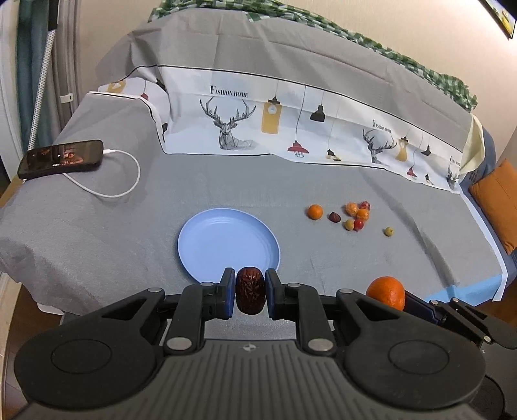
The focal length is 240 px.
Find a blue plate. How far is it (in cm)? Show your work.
Pixel: (216, 239)
Edges: (178, 251), (274, 235)
Size in the image = √((274 - 178)² + (251 - 235)²) = 97 px
Actual size ≈ 19.3 cm
Distance from the camera = focal length · actual size / size in the image = 240 · 19.3 / 97 = 47.8 cm
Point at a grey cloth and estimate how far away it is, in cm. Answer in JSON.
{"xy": [81, 251], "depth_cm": 25.5}
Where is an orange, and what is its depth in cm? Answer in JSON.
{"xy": [386, 289], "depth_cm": 15.5}
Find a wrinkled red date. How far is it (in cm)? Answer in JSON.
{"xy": [250, 288], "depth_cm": 12.9}
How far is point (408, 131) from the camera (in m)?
0.818
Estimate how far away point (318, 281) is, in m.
0.459
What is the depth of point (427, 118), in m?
0.789
